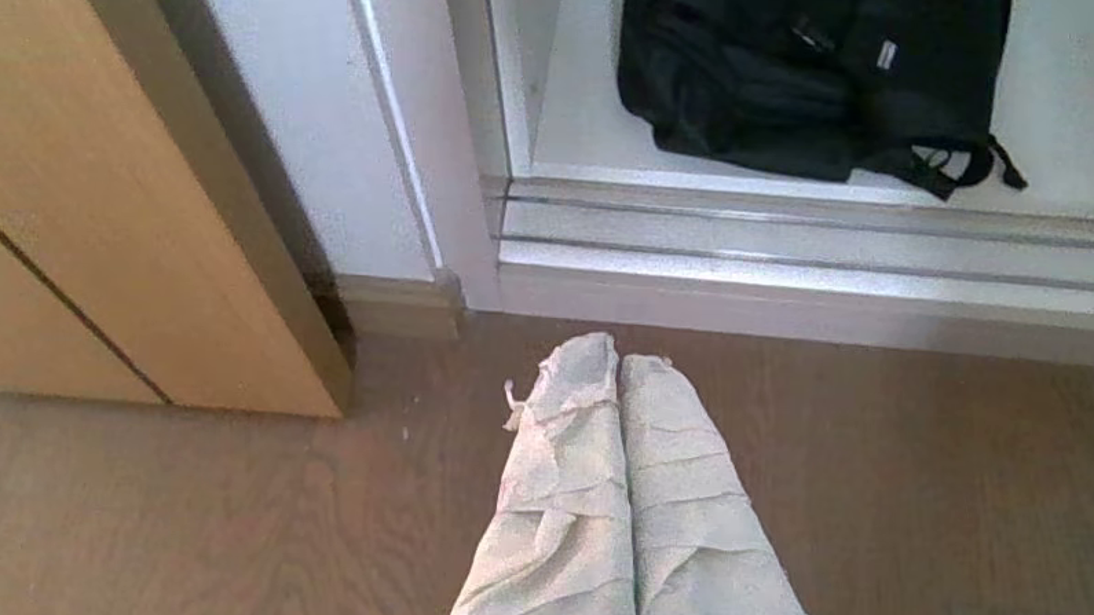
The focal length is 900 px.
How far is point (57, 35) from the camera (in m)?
0.386
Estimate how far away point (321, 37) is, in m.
0.517
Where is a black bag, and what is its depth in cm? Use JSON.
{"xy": [813, 8], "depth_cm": 78.1}
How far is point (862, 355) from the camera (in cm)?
79.3
